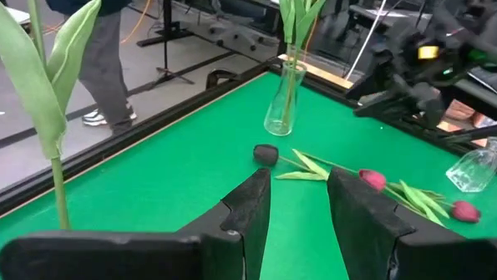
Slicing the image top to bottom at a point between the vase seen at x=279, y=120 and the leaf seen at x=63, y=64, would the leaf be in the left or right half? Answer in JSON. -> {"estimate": "left"}
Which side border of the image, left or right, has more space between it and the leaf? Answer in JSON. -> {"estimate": "right"}
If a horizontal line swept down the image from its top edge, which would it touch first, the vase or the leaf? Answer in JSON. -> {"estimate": "the leaf"}
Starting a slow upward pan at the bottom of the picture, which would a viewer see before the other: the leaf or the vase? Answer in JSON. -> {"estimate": "the vase"}
